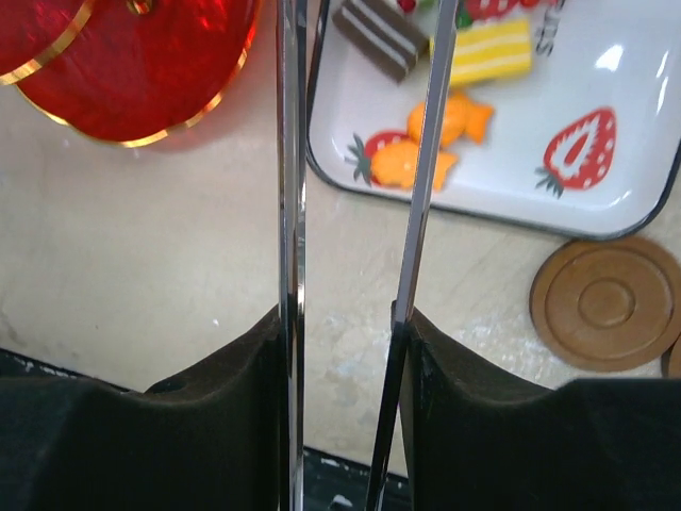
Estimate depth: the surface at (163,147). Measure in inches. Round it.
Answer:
14 inches
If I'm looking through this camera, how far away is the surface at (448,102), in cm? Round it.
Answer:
30 centimetres
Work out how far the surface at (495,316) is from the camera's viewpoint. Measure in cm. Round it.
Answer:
34 centimetres
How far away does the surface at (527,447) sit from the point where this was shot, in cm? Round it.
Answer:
4 centimetres
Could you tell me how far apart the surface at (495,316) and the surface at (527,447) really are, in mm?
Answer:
314 millimetres
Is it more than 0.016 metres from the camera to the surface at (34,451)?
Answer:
yes
